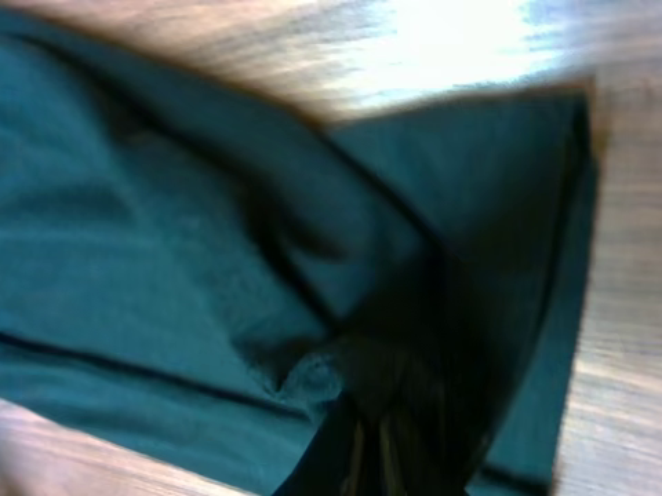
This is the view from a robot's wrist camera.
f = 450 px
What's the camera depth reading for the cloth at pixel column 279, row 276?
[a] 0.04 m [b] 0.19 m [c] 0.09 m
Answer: b
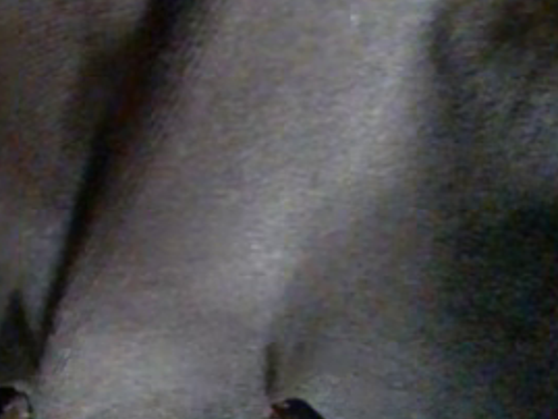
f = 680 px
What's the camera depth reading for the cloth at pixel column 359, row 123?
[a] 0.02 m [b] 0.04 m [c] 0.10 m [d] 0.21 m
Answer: c
